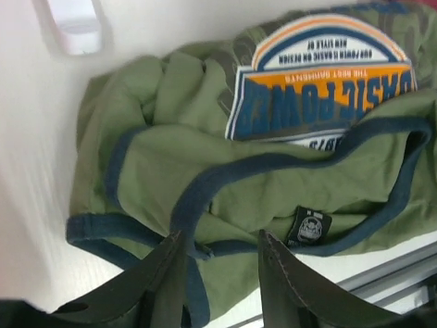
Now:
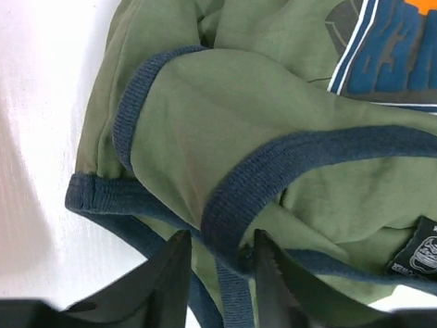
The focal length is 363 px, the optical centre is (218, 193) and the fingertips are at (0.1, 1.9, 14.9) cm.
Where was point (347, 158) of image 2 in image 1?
[244, 177]
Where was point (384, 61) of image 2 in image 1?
[254, 117]
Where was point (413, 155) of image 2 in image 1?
[282, 168]
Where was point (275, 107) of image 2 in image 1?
[197, 153]
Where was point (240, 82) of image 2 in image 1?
[175, 142]
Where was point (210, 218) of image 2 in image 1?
[174, 227]
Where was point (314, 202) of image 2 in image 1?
[229, 207]
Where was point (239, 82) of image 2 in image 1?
[175, 142]
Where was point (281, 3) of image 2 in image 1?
[191, 94]
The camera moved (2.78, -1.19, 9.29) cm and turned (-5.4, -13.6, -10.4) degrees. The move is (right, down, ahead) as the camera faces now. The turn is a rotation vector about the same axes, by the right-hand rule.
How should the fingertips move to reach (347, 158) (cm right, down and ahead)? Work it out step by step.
In image 1: (244, 177)
Lens distortion: small
Corrected for the turn = (244, 177) rotated by (5.4, 13.6, 10.4) degrees = (340, 154)
Shift in x = 340 - 347 = -7 px, too small to triangulate
Depth ~ 15.1 cm
Right of the camera = (x - centre x) * depth / focal length = (347 - 218) * 15.1 / 363 = 5.4 cm
Down from the camera = (y - centre y) * depth / focal length = (158 - 193) * 15.1 / 363 = -1.5 cm
Offset = (right, down, depth) - fingertips = (5.4, -1.5, 15.1) - (0.1, 1.9, 14.9) = (5.3, -3.4, 0.2) cm
Between the fingers? no
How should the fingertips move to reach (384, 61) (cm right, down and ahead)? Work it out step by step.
In image 1: (254, 117)
Lens distortion: small, but the shift is too small to rely on once the turn is undone
Depth ~ 16.7 cm
Right of the camera = (x - centre x) * depth / focal length = (384 - 218) * 16.7 / 363 = 7.6 cm
Down from the camera = (y - centre y) * depth / focal length = (61 - 193) * 16.7 / 363 = -6.1 cm
Offset = (right, down, depth) - fingertips = (7.6, -6.1, 16.7) - (0.1, 1.9, 14.9) = (7.5, -8.0, 1.8) cm
Between the fingers? no
